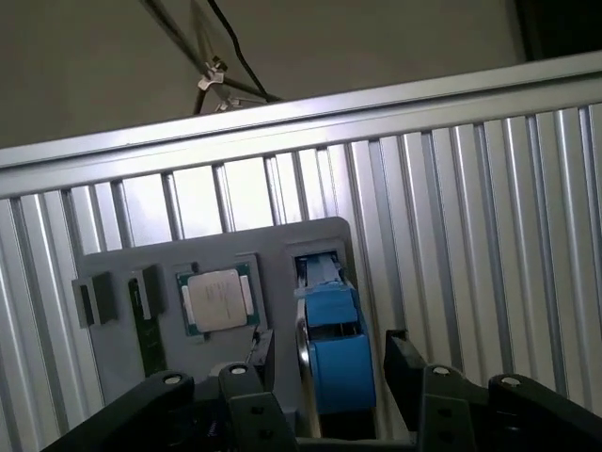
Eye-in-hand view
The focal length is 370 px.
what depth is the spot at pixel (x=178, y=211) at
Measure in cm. Around 28.3 cm
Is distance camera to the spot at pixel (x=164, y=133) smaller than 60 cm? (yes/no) Yes
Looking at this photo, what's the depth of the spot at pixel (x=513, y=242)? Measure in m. Around 0.282 m
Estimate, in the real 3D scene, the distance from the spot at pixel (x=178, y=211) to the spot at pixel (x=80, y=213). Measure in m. Around 0.075 m
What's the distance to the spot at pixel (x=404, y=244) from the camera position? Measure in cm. Around 28.2 cm
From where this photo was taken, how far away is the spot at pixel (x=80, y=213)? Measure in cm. Around 28.0 cm
